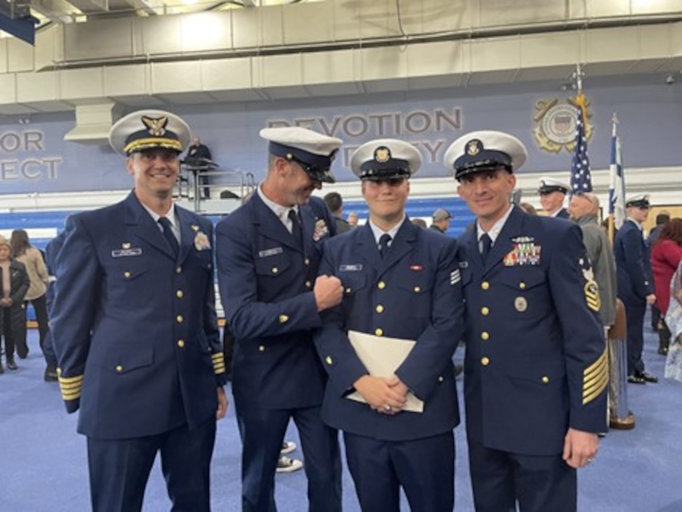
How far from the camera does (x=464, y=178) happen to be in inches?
68.9

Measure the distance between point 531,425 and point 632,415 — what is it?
291 cm

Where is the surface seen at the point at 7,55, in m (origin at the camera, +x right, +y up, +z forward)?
(-6.28, 3.77, 10.12)

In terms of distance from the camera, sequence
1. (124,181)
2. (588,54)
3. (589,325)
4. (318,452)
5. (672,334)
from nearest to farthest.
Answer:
(589,325) → (318,452) → (672,334) → (588,54) → (124,181)

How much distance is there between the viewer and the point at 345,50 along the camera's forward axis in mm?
9289

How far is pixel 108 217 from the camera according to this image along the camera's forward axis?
6.01 feet

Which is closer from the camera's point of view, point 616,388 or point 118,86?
point 616,388

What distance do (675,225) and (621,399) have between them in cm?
231

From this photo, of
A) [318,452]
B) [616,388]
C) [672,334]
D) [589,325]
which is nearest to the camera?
[589,325]

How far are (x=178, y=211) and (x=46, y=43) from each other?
10.0 metres

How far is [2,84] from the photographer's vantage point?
10148mm

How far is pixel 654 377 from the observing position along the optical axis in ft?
16.8

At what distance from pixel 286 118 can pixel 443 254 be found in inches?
377

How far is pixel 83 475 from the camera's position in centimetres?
333

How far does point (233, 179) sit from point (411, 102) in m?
3.84

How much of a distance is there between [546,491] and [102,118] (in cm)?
1056

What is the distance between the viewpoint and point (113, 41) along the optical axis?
9.69m

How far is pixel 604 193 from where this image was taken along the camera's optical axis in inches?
392

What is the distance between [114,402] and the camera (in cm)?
176

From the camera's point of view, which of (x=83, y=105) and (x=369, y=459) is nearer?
(x=369, y=459)

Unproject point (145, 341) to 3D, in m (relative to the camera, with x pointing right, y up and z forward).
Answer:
(-0.65, -0.28, 1.79)

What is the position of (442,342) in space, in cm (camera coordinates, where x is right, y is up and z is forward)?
(31, -26, 163)

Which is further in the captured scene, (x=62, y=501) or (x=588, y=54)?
(x=588, y=54)
